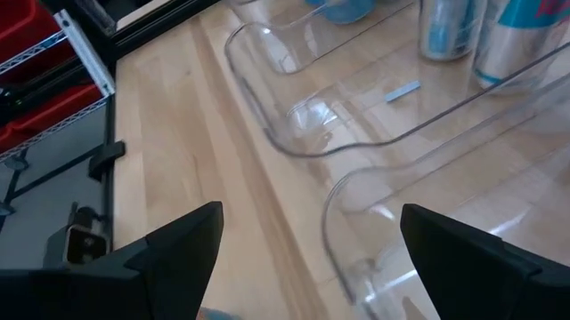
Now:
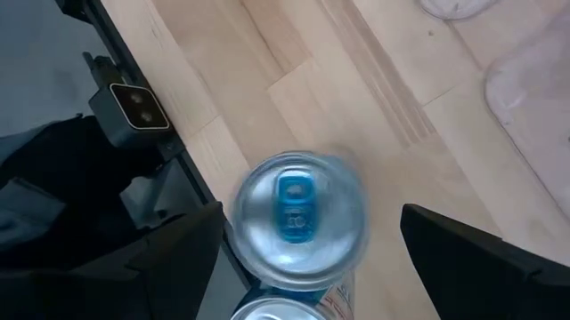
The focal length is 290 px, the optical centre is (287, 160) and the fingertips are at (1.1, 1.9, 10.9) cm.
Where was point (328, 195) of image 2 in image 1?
out of view
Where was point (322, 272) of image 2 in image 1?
out of view
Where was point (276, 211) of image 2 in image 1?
out of view
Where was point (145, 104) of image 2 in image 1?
[92, 247]
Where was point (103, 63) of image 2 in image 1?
[82, 212]
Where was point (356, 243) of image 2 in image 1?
out of view
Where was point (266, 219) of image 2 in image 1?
out of view
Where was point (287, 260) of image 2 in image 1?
out of view
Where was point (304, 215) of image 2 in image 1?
out of view
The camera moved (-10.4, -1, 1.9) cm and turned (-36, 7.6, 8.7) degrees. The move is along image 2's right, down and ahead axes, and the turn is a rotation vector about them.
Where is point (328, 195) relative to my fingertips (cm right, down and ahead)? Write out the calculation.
In image 1: out of view, so can't triangulate
Depth by eye ≈ 12.1 cm
Right of the camera = (x - centre x) × depth / focal length = (328 - 287) × 12.1 / 290 = 1.7 cm
Down from the camera = (y - centre y) × depth / focal length = (195 - 160) × 12.1 / 290 = 1.5 cm
Offset = (right, down, depth) - fingertips = (1.7, 1.5, 12.1) - (1.1, 1.9, 10.9) = (0.6, -0.4, 1.2) cm
Would closing now pinch that exact spot? maybe
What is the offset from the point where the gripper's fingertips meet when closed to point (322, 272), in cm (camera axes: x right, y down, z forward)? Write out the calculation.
In image 1: out of view, so can't triangulate
Depth by eye ≈ 12.1 cm
Right of the camera = (x - centre x) × depth / focal length = (322 - 287) × 12.1 / 290 = 1.5 cm
Down from the camera = (y - centre y) × depth / focal length = (272 - 160) × 12.1 / 290 = 4.7 cm
Offset = (right, down, depth) - fingertips = (1.5, 4.7, 12.1) - (1.1, 1.9, 10.9) = (0.4, 2.8, 1.2) cm
Would closing now pinch that exact spot? no
